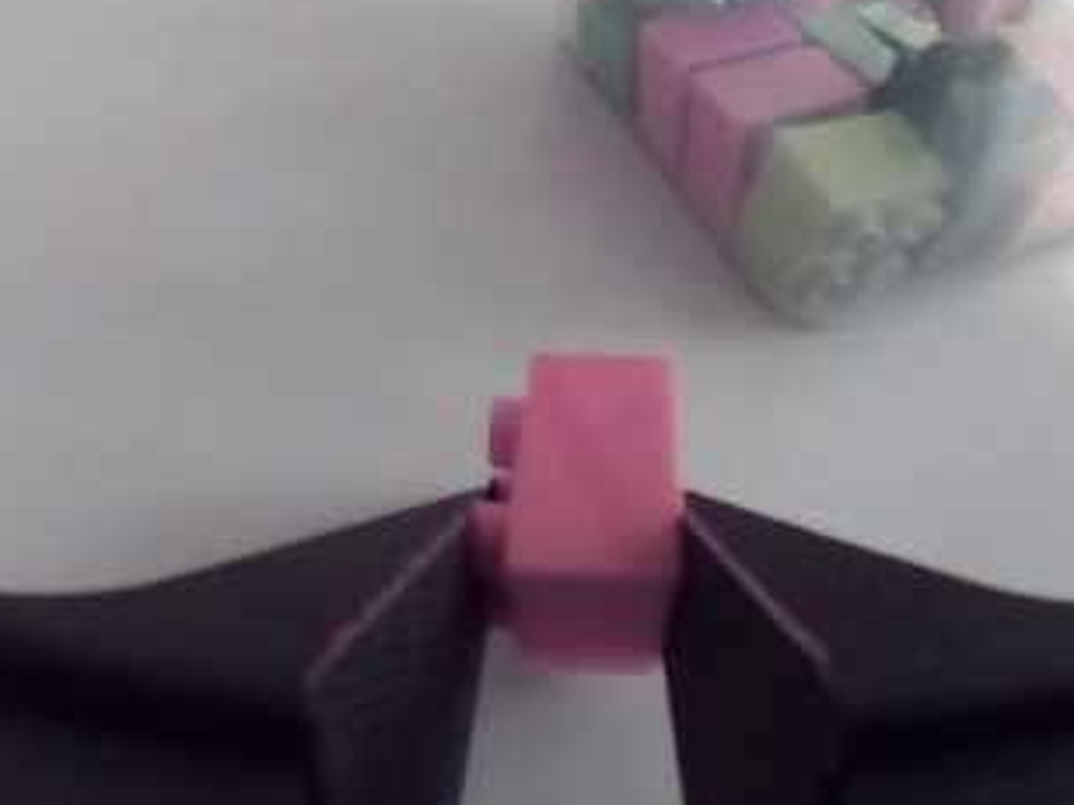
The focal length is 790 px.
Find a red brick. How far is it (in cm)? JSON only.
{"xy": [589, 502], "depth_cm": 9.0}
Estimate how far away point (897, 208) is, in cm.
13.6
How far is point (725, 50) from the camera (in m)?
0.160
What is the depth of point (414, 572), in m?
0.070
